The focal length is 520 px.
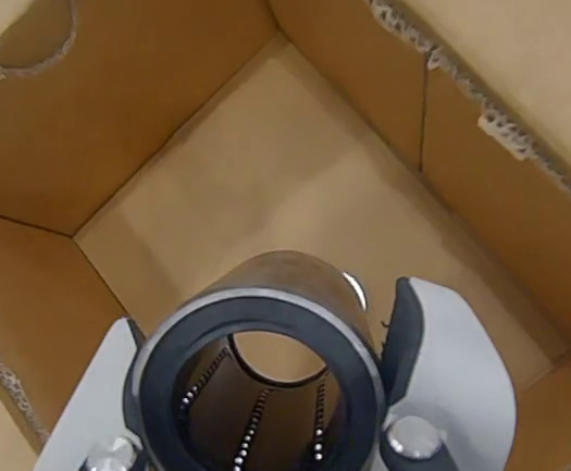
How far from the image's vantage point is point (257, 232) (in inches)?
14.69

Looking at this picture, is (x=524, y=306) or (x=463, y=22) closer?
(x=463, y=22)

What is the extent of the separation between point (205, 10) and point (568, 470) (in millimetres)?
306

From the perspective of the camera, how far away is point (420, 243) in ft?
1.123

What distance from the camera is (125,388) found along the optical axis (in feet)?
0.321

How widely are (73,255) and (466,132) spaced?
298mm

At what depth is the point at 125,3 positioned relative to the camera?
28.8cm

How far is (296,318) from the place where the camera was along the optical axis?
0.094 m

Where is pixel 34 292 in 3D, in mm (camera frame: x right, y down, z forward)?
(-154, 33, 310)

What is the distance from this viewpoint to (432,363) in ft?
0.306

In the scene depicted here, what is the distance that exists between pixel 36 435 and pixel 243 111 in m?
0.259

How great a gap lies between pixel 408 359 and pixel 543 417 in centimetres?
18.1

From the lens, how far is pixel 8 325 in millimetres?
263

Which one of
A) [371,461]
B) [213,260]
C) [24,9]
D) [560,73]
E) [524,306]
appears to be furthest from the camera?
[213,260]

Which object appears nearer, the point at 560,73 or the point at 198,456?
the point at 198,456

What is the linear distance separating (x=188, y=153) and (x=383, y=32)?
0.210m

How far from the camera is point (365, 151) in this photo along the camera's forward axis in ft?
1.190

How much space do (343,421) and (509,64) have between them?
0.472 feet

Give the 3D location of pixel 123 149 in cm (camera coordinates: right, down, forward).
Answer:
(-11.5, -6.0, 37.5)

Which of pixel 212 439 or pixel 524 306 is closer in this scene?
pixel 212 439

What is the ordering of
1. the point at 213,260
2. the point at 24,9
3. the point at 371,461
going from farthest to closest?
the point at 213,260 → the point at 24,9 → the point at 371,461

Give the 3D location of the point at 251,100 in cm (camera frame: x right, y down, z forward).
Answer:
(-2.6, -9.6, 39.1)

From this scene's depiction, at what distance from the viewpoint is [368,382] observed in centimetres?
9.2
